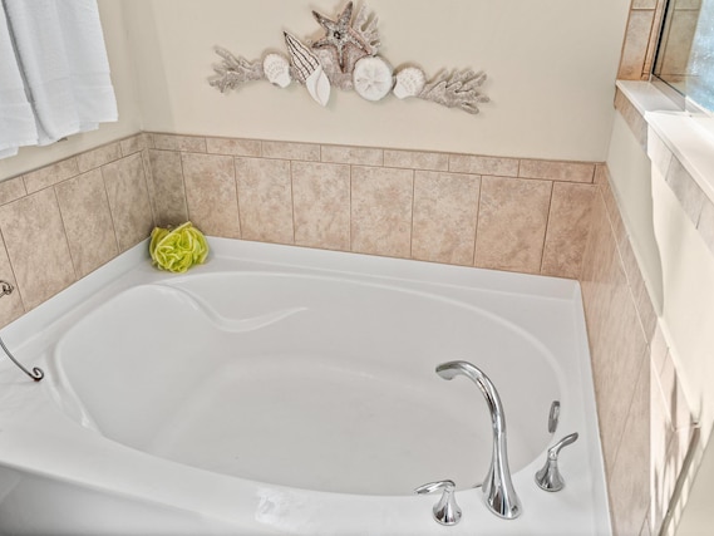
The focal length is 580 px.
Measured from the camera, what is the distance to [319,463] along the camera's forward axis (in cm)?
184

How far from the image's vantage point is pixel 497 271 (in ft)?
6.57

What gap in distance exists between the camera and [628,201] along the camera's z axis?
131cm

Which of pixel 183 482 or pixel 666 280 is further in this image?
pixel 183 482

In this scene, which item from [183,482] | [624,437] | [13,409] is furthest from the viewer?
[13,409]

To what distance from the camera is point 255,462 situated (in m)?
1.85

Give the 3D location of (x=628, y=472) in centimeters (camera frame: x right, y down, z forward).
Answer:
(47, 35, 100)

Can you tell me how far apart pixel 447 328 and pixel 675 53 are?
41.5 inches

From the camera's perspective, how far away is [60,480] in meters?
1.31

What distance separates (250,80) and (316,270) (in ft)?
2.34

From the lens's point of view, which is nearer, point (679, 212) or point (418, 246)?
point (679, 212)

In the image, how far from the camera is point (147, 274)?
2.19 meters

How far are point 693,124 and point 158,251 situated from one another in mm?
1784

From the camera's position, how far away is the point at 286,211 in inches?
85.1

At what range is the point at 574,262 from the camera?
1.92 meters

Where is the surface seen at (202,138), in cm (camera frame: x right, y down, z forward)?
(-57, -48, 214)

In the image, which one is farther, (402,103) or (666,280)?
(402,103)

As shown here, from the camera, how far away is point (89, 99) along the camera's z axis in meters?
1.76

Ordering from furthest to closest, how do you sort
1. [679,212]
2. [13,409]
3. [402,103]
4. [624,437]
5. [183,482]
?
[402,103] → [13,409] → [183,482] → [624,437] → [679,212]

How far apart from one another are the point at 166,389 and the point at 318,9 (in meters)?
1.37

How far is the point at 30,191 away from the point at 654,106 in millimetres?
1688

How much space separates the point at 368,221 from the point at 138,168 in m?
0.89

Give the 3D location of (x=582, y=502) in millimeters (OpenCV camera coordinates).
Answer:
(459, 477, 1176)
